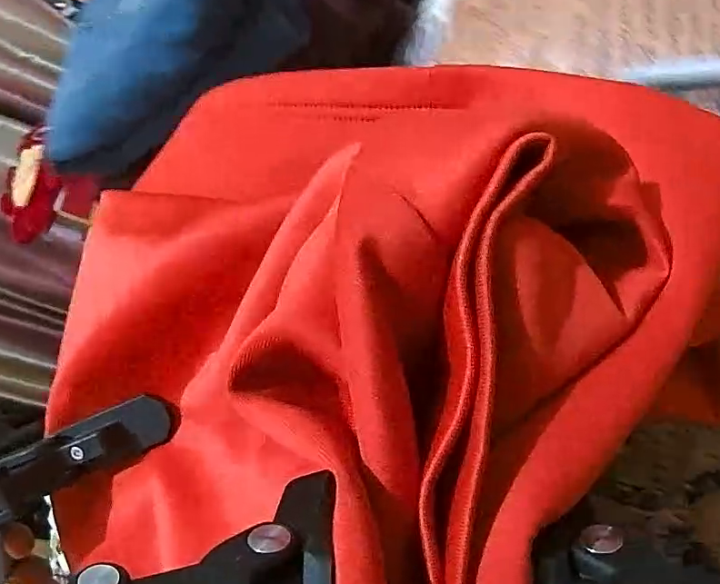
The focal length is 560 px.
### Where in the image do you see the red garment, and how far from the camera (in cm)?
(406,258), 9.9 cm

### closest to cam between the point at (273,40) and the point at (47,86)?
Of the point at (273,40) and the point at (47,86), the shallower in depth is the point at (273,40).

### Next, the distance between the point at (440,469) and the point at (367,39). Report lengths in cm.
The estimated distance from the point at (367,39) to the point at (440,469) is 27.4 cm.

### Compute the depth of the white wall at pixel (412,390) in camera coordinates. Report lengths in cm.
I don't see the white wall anywhere in the frame.

